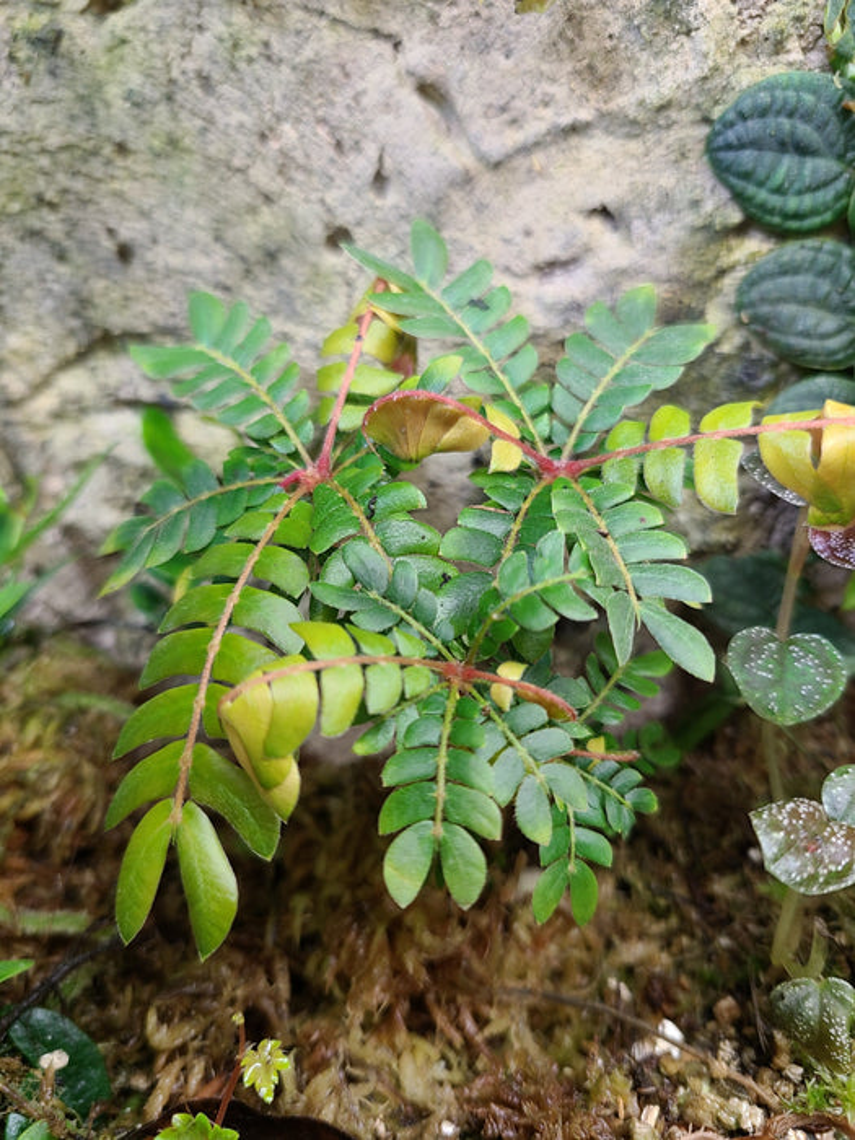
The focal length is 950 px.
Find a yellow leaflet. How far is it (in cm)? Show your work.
Position in the image: (666, 458)
Opposite edges: (663, 502), (670, 404)
Span in the image = √((670 − 663)² + (502 − 404)²) = 98 px
Physical span ≈ 1.4 cm
Distance from the camera = focal length × physical span ÷ span in the image = 950 × 1.4 ÷ 98 = 13.6 cm
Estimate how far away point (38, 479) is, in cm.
19.1
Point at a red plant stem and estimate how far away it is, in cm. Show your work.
Position in the image: (425, 663)
Opposite edges: (230, 689), (575, 712)
Span in the image = √((575 − 230)² + (712 − 689)²) = 346 px
Physical span ≈ 4.3 cm
Distance from the camera = focal length × physical span ÷ span in the image = 950 × 4.3 ÷ 346 = 11.8 cm
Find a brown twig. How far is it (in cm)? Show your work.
Position in the image: (653, 1031)
Opposite edges: (504, 986), (852, 1139)
Span in the image = √((852 − 504)² + (1139 − 986)²) = 380 px
Physical span ≈ 5.5 cm
Distance from the camera = focal length × physical span ÷ span in the image = 950 × 5.5 ÷ 380 = 13.8 cm
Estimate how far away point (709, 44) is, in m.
0.156
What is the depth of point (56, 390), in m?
0.188
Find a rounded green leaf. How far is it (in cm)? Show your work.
Position in the image: (206, 880)
Opposite edges: (192, 803), (212, 953)
Span in the image = √((212 − 192)² + (953 − 803)²) = 151 px
Physical span ≈ 1.8 cm
Distance from the camera = focal length × physical span ÷ span in the image = 950 × 1.8 ÷ 151 = 11.3 cm
